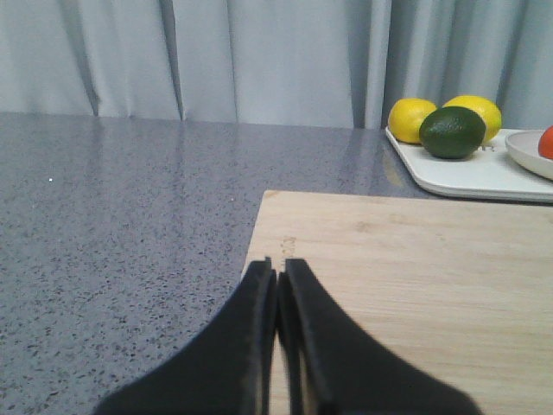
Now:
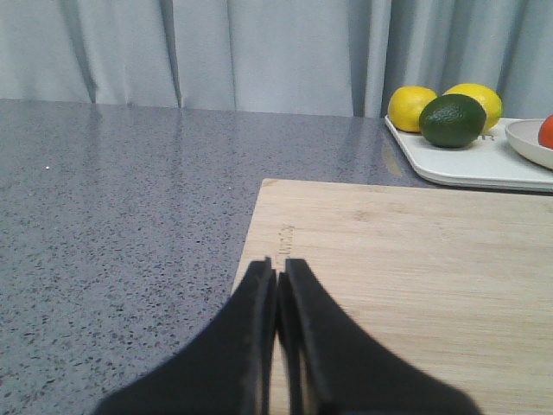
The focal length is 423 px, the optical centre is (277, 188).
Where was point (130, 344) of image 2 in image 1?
[133, 356]
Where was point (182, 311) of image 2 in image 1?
[185, 323]
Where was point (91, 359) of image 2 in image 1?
[94, 371]
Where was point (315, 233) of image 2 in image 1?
[317, 244]
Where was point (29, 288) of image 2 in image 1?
[33, 300]
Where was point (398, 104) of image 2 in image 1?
[398, 115]
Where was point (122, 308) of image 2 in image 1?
[125, 320]
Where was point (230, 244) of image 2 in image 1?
[232, 255]
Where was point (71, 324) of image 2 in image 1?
[74, 336]
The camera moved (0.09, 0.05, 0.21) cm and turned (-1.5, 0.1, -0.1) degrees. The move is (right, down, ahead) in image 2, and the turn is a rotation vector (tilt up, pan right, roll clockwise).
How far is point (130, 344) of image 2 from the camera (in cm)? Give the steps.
In image 1: (133, 356)
Lens distortion: small
With the camera's turn undone = (133, 356) rotated by (1.5, -0.1, 0.1) degrees = (133, 343)
Parallax in x = 133 - 130 = 3 px, too small to triangulate
Depth by eye ≈ 21.0 cm
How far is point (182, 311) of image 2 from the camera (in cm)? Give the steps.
In image 1: (185, 323)
Lens distortion: small
With the camera's turn undone = (185, 323) rotated by (1.5, -0.1, 0.1) degrees = (185, 311)
Parallax in x = 185 - 182 = 3 px, too small to triangulate
Depth by eye ≈ 23.4 cm
